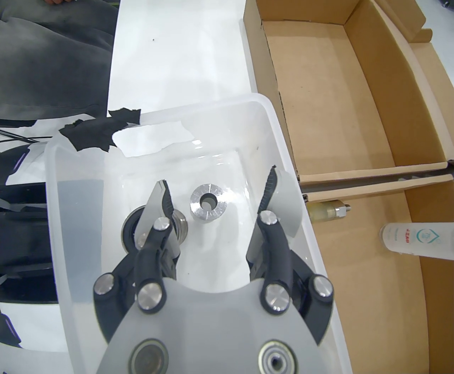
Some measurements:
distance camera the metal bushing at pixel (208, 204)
0.185 meters
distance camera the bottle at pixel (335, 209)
0.205 meters
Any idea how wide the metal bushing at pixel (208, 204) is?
0.037 meters
